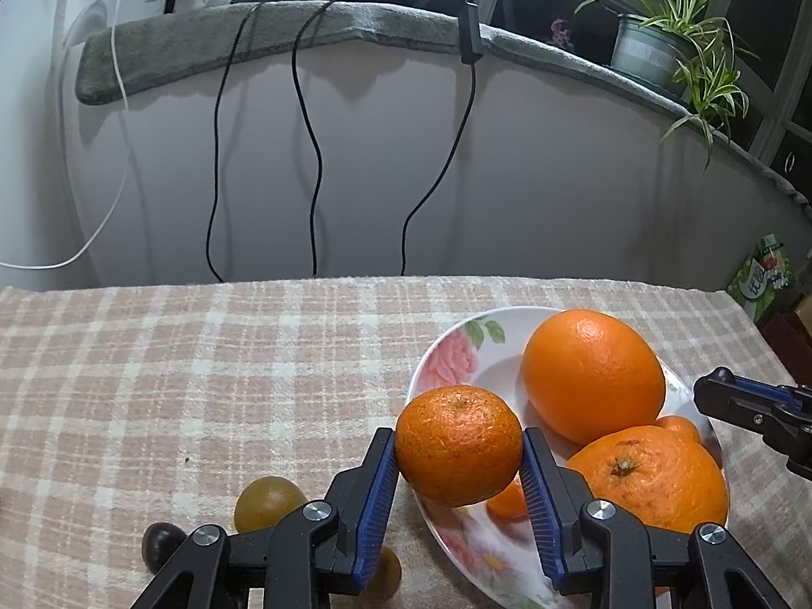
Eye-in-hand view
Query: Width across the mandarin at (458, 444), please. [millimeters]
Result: 37
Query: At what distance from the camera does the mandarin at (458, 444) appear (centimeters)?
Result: 10.0
